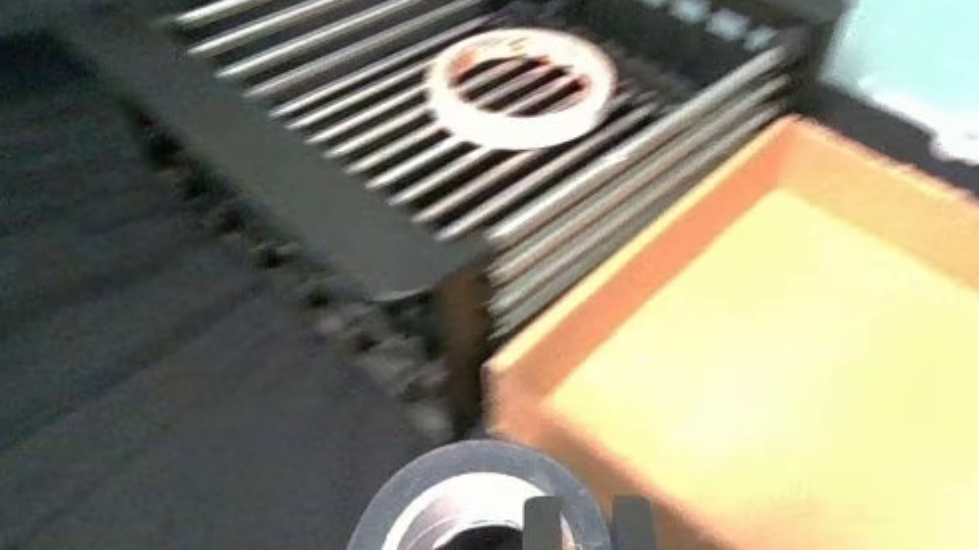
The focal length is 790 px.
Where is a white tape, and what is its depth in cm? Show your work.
Pixel: (499, 130)
Edge pixels: (427, 88), (613, 88)
Span in pixels = 613 − 427 = 186 px
Physical span ≈ 9.4 cm
Depth = focal length × physical span / span in pixels = 790 × 9.4 / 186 = 39.9 cm
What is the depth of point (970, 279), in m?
0.34
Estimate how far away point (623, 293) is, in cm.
30.5
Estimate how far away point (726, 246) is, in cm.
35.7
